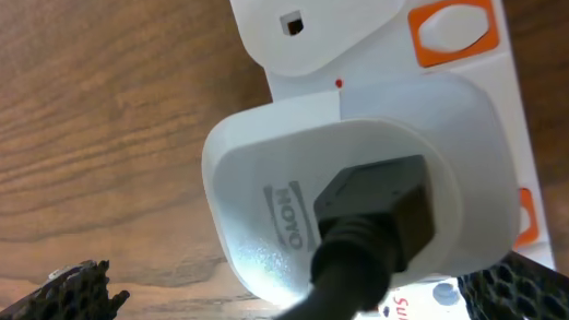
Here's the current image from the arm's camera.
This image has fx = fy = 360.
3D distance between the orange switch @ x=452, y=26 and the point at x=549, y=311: 7 cm
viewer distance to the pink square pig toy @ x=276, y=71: pink square pig toy not visible
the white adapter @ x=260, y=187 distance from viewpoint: 8 cm
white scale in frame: 0
